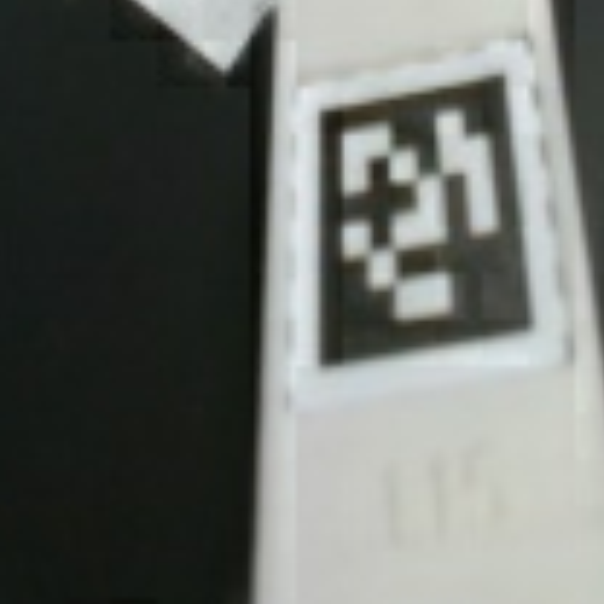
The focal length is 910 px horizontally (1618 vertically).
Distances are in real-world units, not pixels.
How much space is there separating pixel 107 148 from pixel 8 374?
0.026 m

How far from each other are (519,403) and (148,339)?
0.217ft

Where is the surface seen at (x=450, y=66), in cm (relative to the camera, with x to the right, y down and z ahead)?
(1.5, -1.4, 9.4)

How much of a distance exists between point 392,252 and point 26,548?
0.189ft

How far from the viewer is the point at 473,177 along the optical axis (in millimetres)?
88

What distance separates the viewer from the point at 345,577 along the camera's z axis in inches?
2.68

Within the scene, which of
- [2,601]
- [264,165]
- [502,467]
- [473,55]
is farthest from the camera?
[264,165]

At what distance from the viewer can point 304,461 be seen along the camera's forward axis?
77mm

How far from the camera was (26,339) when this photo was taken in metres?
0.133

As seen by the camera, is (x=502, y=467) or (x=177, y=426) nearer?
(x=502, y=467)

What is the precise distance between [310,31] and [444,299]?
2.8 centimetres

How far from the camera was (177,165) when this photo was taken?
141 millimetres

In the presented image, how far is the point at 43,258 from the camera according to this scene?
0.139 m

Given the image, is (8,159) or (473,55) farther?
(8,159)

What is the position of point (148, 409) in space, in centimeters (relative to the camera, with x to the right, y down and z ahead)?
(-2.0, 0.8, 12.4)

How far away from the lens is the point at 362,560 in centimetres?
7.0

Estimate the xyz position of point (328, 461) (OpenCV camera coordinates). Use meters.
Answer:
(0.002, 0.007, 0.077)

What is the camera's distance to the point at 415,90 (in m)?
0.094

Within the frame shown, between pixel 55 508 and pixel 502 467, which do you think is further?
pixel 55 508

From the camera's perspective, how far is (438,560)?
0.070 m

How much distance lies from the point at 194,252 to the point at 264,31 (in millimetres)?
28

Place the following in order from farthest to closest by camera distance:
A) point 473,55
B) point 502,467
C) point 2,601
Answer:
point 2,601 > point 473,55 > point 502,467
